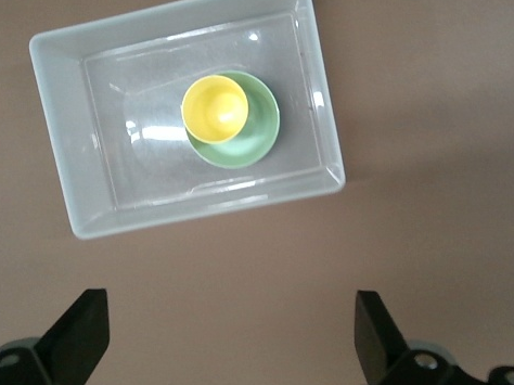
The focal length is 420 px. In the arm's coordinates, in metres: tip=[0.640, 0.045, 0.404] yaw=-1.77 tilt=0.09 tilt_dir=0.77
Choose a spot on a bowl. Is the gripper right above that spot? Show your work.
Bowl: pixel (264, 130)
Where the gripper would land: (269, 200)
Offset right in the picture ~ -0.007 m
Offset up in the picture ~ 0.081 m
Picture right, in the arm's axes = (cos(yaw), sin(yaw)) = (cos(-1.77), sin(-1.77)) = (-0.198, -0.980)
Picture up, in the arm's axes = (-sin(yaw), cos(yaw)) = (0.980, -0.198)
Move = offset right * picture right + offset up * picture up = -0.007 * (-0.198, -0.980) + 0.081 * (0.980, -0.198) = (0.081, -0.009) m
New position = tip + move = (0.640, 0.045) + (0.081, -0.009) = (0.721, 0.036) m
Distance to move = sqrt(0.081**2 + (-0.009)**2) = 0.081 m
Lined up (within 0.02 m)? 0.081 >= 0.02, so no
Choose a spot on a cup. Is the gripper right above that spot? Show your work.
Cup: pixel (216, 107)
Where the gripper would land: (269, 200)
Offset right in the picture ~ -0.062 m
Offset up in the picture ~ 0.108 m
Picture right, in the arm's axes = (cos(yaw), sin(yaw)) = (cos(-1.77), sin(-1.77)) = (-0.198, -0.980)
Picture up, in the arm's axes = (-sin(yaw), cos(yaw)) = (0.980, -0.198)
Move = offset right * picture right + offset up * picture up = -0.062 * (-0.198, -0.980) + 0.108 * (0.980, -0.198) = (0.118, 0.039) m
New position = tip + move = (0.640, 0.045) + (0.118, 0.039) = (0.758, 0.084) m
Distance to move = sqrt(0.118**2 + 0.039**2) = 0.124 m
Lined up (within 0.02 m)? 0.124 >= 0.02, so no
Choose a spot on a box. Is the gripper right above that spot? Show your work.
Box: pixel (65, 141)
Where the gripper would land: (269, 200)
Offset right in the picture ~ -0.240 m
Offset up in the picture ~ 0.072 m
Picture right, in the arm's axes = (cos(yaw), sin(yaw)) = (cos(-1.77), sin(-1.77)) = (-0.198, -0.980)
Picture up, in the arm's axes = (-sin(yaw), cos(yaw)) = (0.980, -0.198)
Move = offset right * picture right + offset up * picture up = -0.240 * (-0.198, -0.980) + 0.072 * (0.980, -0.198) = (0.118, 0.221) m
New position = tip + move = (0.640, 0.045) + (0.118, 0.221) = (0.758, 0.266) m
Distance to move = sqrt(0.118**2 + 0.221**2) = 0.251 m
Lined up (within 0.02 m)? 0.251 >= 0.02, so no
